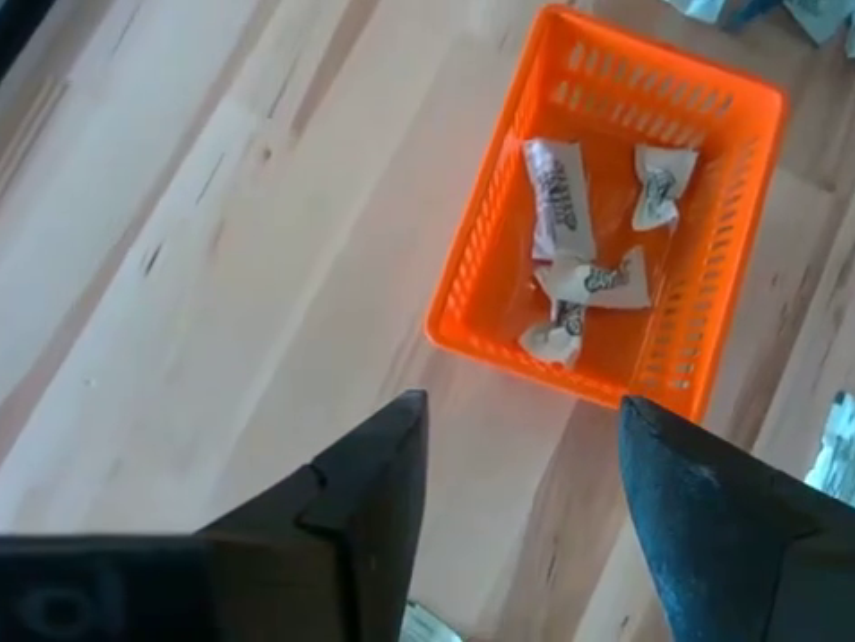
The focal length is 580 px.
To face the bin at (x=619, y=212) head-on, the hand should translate 5.9 cm right and 0.9 cm up.
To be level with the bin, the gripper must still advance 19.5 cm.
